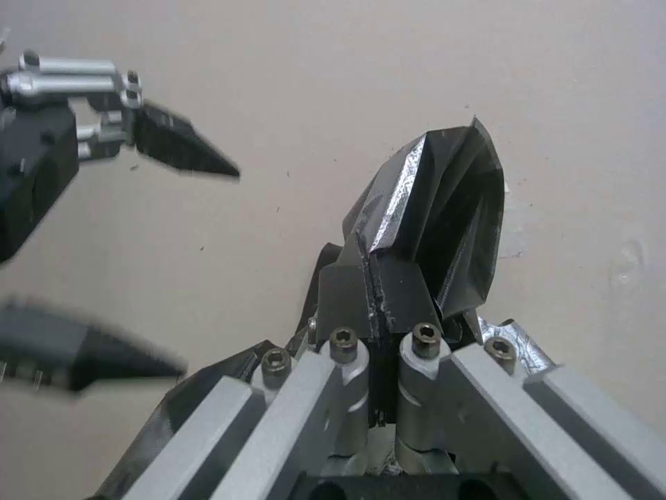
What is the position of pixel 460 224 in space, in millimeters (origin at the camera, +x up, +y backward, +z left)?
(9, -154, -57)

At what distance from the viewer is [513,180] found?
13.81 inches

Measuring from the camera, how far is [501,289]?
34.6 centimetres

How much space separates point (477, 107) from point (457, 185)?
270mm

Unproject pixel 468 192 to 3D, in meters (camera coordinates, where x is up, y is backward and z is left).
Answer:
(0.020, -0.152, -0.060)

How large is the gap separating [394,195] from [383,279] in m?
0.034

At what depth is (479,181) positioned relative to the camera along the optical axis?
0.492ft

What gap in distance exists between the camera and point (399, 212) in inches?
5.68

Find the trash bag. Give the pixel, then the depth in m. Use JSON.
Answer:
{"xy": [451, 208], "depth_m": 0.154}

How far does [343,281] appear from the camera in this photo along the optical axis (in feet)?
0.414

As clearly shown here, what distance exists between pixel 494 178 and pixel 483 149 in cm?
1.1

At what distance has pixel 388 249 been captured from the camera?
0.465 ft

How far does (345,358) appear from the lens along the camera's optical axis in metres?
0.094

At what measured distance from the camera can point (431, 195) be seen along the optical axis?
0.481 feet

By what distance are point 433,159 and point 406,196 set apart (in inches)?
0.71
